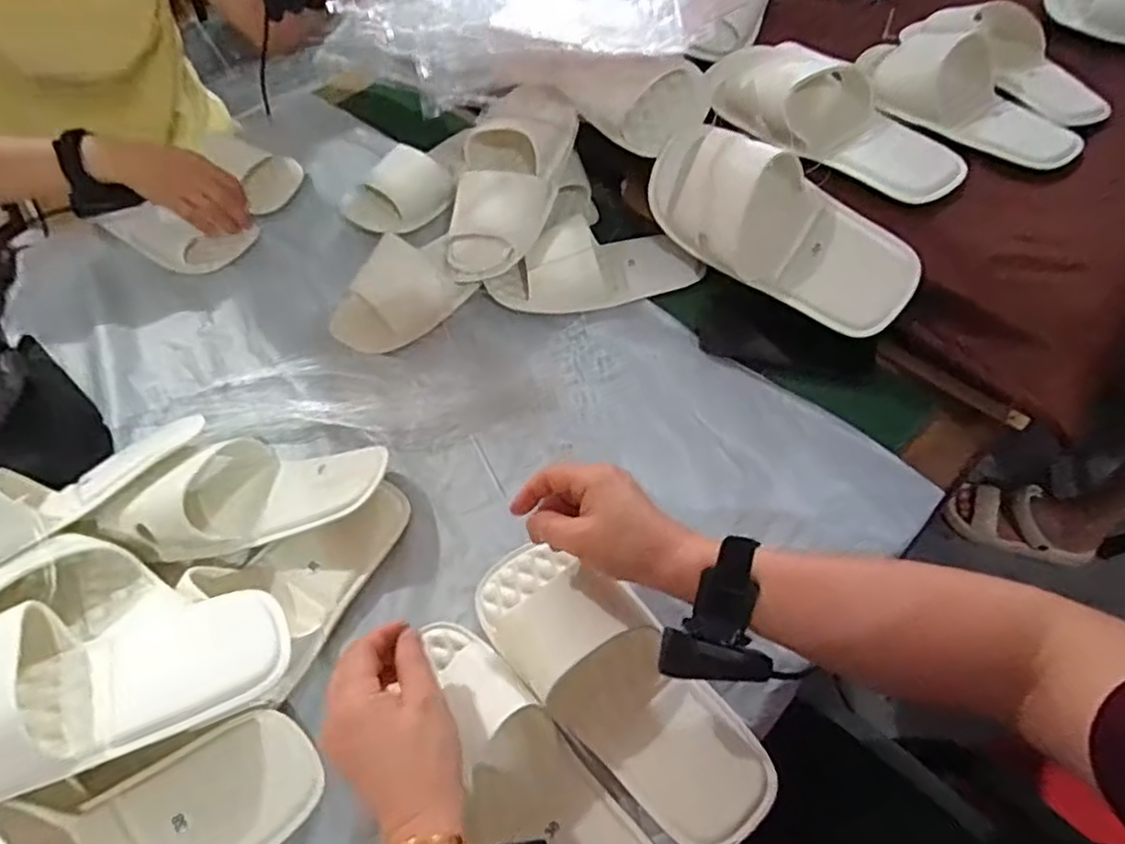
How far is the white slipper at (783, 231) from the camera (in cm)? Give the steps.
Opposite edges: (655, 162), (913, 296)
True span parallel to the image plane ≈ 27.6 cm
Span in pixels = sqrt((913 - 655)^2 + (296 - 162)^2) = 291 px
Focal length ≈ 680 px
Distance = focal length * true span / span in pixels = 680 * 27.6 / 291 = 64.5 cm
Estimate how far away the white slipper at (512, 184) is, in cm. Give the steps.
Opposite edges: (539, 87), (470, 283)
True span parallel to the image plane ≈ 21.7 cm
Span in pixels = sqrt((539 - 470)^2 + (283 - 87)^2) = 208 px
Distance = focal length * true span / span in pixels = 680 * 21.7 / 208 = 70.9 cm
